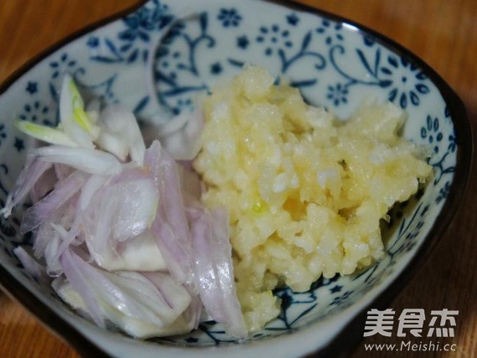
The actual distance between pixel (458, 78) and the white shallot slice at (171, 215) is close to 3.7in.
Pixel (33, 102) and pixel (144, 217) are 1.7in apart.
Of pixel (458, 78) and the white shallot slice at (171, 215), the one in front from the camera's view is the white shallot slice at (171, 215).
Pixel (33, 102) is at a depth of 8.2in.
